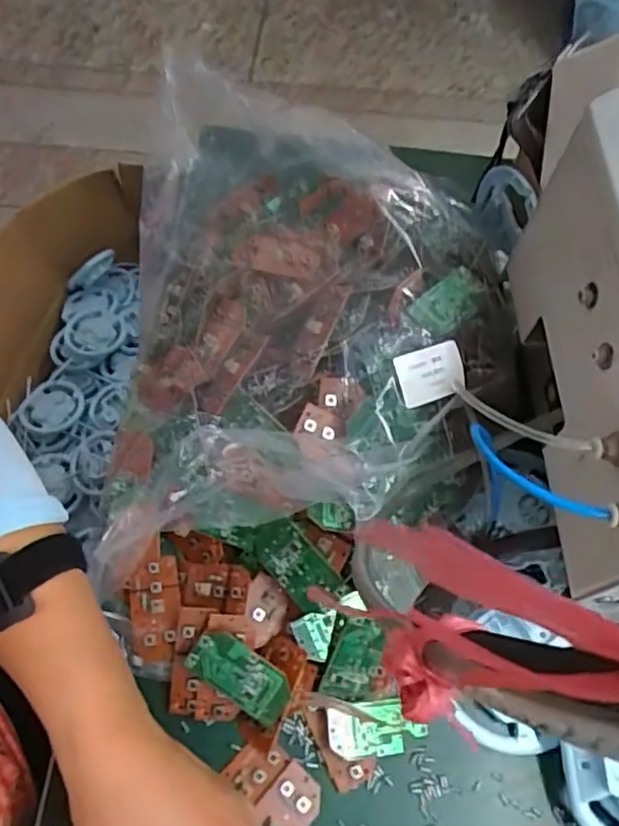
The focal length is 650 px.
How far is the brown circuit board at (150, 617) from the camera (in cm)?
38.9
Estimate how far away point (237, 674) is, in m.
0.36
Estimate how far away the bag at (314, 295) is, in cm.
42.8
